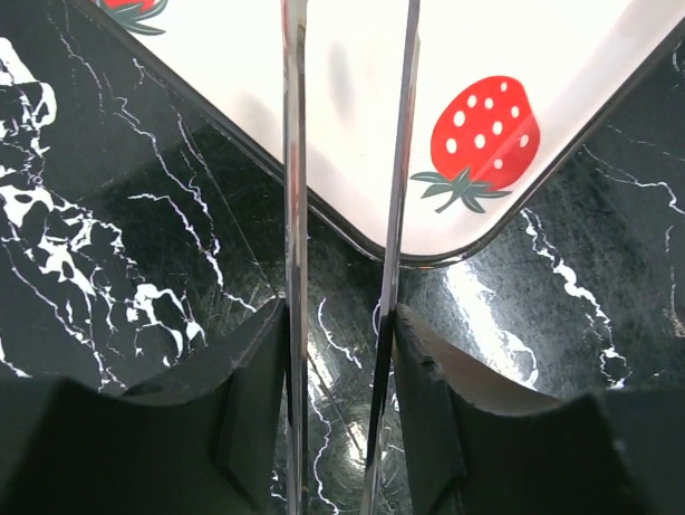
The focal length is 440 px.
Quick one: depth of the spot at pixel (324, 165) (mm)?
197 mm.
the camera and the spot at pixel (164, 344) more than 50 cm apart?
No.
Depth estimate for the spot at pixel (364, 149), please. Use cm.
19.8 cm.
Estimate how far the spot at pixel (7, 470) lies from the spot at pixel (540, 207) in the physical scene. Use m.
0.209 m.
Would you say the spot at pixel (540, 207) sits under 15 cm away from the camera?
No.
